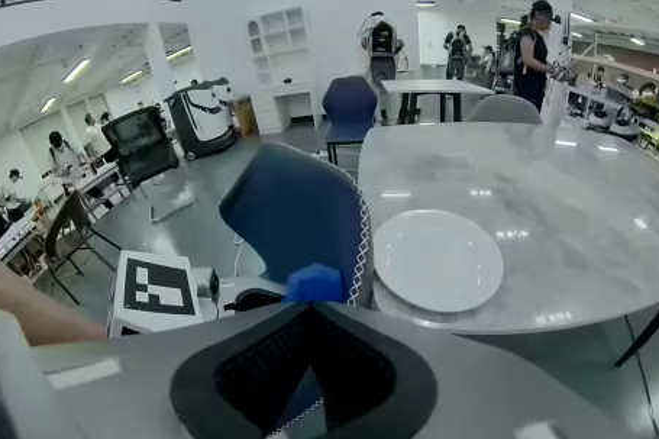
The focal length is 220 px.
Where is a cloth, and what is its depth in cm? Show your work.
Position in the image: (317, 281)
Opposite edges: (287, 282), (342, 282)
Size in the image = 342 − 287 = 55 px
Physical size ≈ 5.4 cm
Distance = focal length × physical size / size in the image = 220 × 5.4 / 55 = 21.6 cm
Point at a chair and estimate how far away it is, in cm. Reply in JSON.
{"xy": [294, 215], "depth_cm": 32.8}
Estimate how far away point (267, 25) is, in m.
2.683
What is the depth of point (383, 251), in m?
0.235
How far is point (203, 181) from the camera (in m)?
2.263
